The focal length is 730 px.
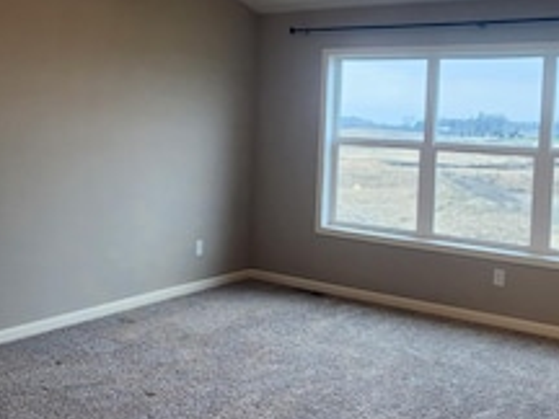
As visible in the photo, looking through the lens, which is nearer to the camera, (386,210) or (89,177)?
(89,177)

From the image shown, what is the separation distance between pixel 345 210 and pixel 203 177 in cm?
115

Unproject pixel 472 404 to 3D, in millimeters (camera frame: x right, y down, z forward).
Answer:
(947, 941, 3604)

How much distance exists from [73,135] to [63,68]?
16.7 inches

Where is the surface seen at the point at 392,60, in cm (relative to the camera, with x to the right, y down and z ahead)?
(87, -114, 546)

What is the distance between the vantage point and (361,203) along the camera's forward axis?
5728 millimetres

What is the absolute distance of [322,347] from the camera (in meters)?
4.43

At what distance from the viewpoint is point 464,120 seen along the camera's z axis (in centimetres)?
516

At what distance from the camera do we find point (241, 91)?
19.3ft

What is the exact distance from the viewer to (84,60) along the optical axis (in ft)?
15.0

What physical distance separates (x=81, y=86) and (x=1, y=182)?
782 millimetres

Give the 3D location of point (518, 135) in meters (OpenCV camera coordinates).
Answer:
(1.64, -0.51, 4.89)

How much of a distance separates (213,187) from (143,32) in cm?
137

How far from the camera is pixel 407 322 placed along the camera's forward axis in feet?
16.5

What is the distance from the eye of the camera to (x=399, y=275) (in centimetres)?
544

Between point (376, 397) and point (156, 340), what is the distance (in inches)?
57.2

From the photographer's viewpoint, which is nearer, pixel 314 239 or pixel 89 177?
pixel 89 177

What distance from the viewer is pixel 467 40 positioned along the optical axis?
4957mm

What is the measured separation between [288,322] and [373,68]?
81.1 inches

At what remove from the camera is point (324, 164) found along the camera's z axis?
18.9 feet
